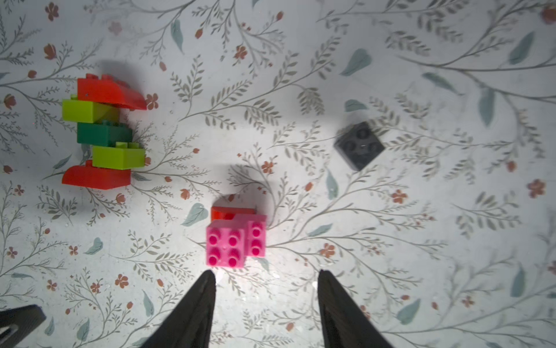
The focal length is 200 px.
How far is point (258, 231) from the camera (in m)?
0.176
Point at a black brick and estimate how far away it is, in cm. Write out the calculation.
Pixel: (359, 144)
Edge pixels: (347, 130), (372, 161)
Apparent span = sqrt((372 - 347)^2 + (161 - 130)^2) = 40 px
Actual span: about 3.6 cm
Depth = focal length * actual span / apparent span = 200 * 3.6 / 40 = 18.0 cm
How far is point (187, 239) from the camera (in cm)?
22.3
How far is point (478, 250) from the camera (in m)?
0.201
